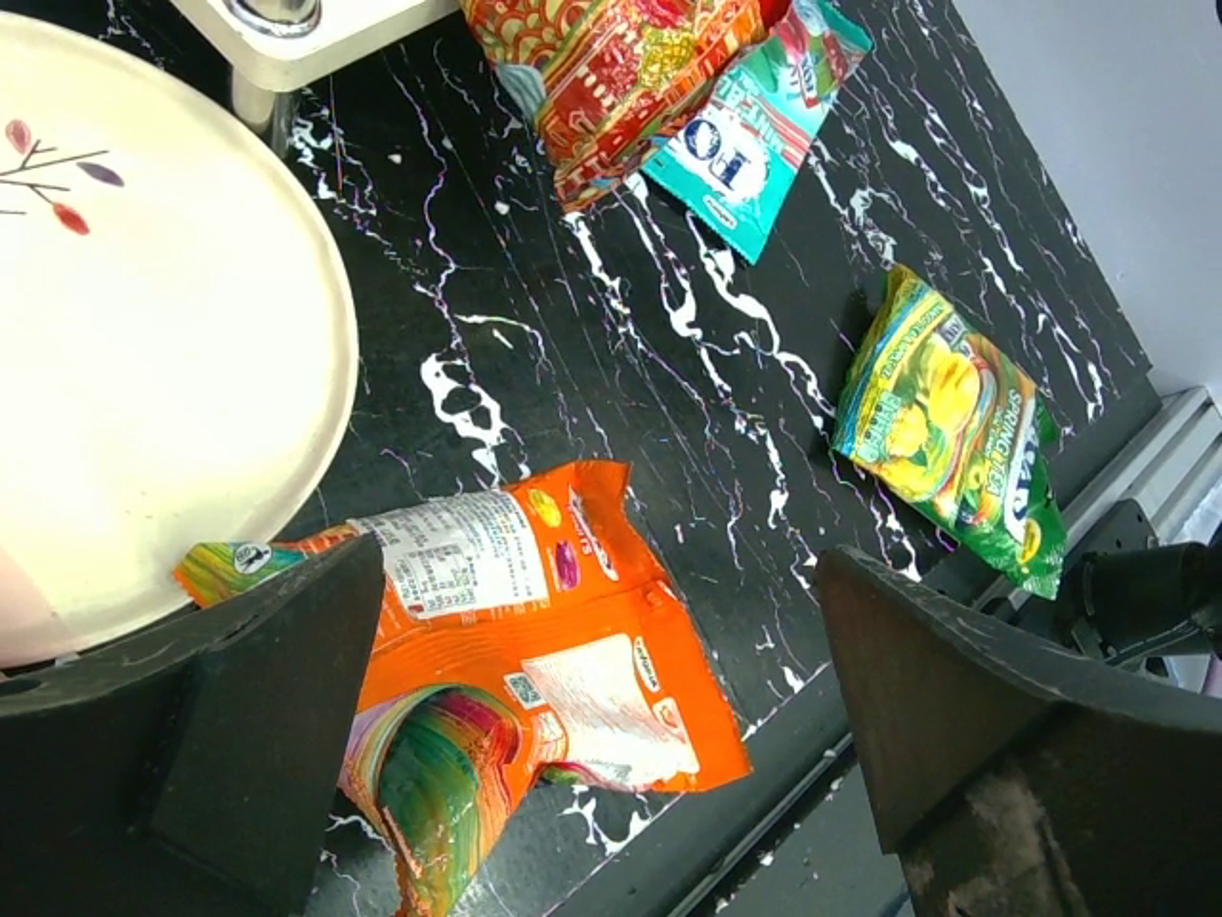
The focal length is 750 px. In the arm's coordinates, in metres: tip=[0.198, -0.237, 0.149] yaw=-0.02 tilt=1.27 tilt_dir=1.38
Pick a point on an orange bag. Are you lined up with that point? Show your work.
Orange bag: at (541, 654)
Going straight down, the gripper lands at: (463, 619)
Error right in the image ~ 0.030 m
Error up in the image ~ -0.007 m
Image right, in the arm's axes = (cos(yaw), sin(yaw)) = (cos(-0.02), sin(-0.02)) = (1.000, -0.020)
Image up, in the arm's axes = (-sin(yaw), cos(yaw)) = (0.020, 1.000)
Move = error right * image right + error up * image up = 0.030 * (1.000, -0.020) + (-0.007) * (0.020, 1.000) = (0.030, -0.008) m
Target = tip + move = (0.198, -0.237) + (0.030, -0.008) = (0.228, -0.245) m
Distance to move = sqrt(0.030**2 + (-0.008)**2) = 0.031 m
Lined up (within 0.02 m)? 0.031 >= 0.02, so no
